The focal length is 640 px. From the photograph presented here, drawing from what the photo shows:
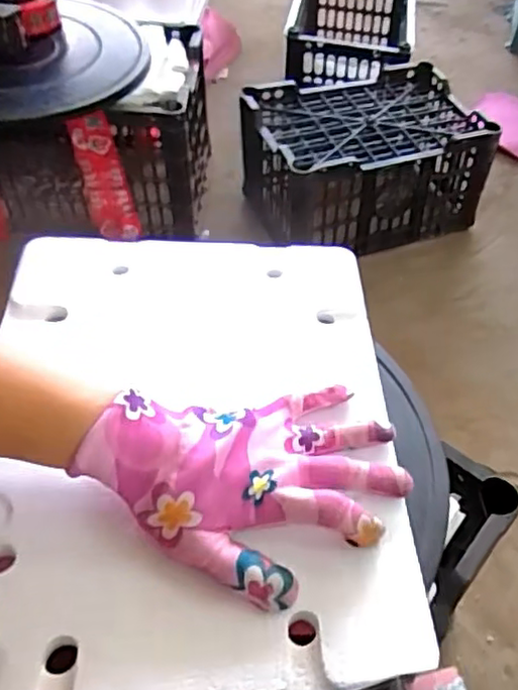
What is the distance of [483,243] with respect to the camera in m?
1.189

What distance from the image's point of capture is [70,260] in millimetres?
519

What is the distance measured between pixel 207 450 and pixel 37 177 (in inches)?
34.59

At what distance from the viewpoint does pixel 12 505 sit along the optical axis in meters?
0.391

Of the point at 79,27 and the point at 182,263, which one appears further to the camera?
the point at 79,27

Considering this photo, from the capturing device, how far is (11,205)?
45.74 inches

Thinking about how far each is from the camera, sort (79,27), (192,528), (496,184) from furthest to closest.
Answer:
(496,184) > (79,27) > (192,528)

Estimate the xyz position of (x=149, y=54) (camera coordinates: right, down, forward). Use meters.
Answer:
(-0.170, -0.472, 1.068)

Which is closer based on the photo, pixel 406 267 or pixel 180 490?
pixel 180 490

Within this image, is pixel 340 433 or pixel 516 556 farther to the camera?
pixel 516 556

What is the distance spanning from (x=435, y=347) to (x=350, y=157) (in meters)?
0.343

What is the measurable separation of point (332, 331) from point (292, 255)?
0.270 feet

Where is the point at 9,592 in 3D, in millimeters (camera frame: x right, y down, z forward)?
(-123, 126, 362)

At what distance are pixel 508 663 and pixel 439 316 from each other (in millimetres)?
555

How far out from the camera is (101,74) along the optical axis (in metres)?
1.084

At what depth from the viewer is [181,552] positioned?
357 millimetres

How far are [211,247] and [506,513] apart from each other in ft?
1.075

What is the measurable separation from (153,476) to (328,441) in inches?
4.29

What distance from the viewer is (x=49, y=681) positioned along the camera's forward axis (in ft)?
1.105

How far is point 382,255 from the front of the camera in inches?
46.32

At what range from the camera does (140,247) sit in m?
0.540

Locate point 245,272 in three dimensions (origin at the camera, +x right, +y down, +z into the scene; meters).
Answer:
(-0.008, -0.060, 0.529)

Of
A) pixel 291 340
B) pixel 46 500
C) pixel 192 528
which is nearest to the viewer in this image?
pixel 192 528
